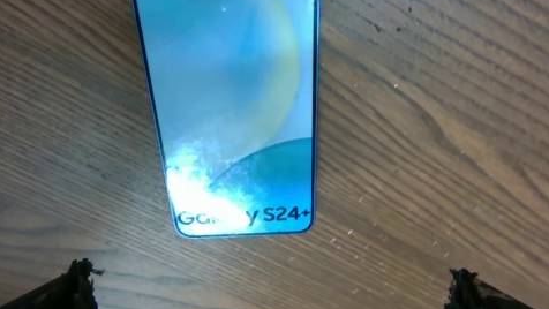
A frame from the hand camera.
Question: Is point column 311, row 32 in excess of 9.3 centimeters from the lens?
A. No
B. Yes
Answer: B

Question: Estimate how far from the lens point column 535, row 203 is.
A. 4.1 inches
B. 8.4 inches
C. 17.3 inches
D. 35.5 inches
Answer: B

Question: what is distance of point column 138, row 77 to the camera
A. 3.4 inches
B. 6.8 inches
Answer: B

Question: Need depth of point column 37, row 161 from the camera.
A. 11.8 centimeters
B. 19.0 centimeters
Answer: B

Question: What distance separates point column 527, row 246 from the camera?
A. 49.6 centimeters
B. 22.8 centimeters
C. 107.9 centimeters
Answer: B

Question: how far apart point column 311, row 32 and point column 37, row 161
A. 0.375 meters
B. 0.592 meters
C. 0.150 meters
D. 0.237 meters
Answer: C

